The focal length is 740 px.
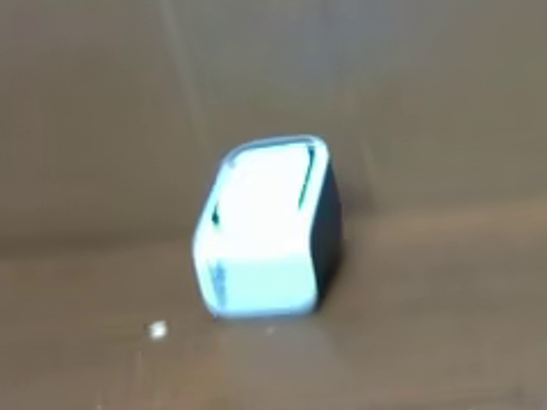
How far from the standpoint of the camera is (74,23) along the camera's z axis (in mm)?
684

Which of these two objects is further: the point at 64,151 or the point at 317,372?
the point at 64,151

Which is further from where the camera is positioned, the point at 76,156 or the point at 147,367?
the point at 76,156

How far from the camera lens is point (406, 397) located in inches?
16.04

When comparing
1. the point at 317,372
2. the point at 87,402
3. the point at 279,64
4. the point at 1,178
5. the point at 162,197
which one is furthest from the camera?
the point at 1,178

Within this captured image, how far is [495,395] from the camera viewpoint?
38.6 centimetres

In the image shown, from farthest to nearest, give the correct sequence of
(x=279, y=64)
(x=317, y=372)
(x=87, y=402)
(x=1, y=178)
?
(x=1, y=178) > (x=279, y=64) > (x=87, y=402) > (x=317, y=372)

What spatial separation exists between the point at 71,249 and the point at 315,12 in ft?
1.174

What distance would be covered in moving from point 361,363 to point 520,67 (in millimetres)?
273

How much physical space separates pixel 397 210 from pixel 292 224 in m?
0.159

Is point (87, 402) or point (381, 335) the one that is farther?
point (87, 402)

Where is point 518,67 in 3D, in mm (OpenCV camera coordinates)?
(194, -109, 564)

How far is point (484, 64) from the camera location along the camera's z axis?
57.2cm

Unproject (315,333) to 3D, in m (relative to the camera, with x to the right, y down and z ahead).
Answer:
(0.030, 0.087, 0.498)

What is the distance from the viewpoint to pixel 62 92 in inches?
28.26

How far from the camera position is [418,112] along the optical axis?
23.93 inches

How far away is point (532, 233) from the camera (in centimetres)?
54.0

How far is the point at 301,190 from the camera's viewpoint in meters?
0.543

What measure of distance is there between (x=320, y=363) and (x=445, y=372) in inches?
3.35

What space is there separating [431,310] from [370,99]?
0.210 m

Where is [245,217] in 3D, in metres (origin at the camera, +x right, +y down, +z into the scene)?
(-0.018, 0.009, 0.543)

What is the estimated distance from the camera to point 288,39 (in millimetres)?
622

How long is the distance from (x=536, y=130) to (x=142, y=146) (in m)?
0.357
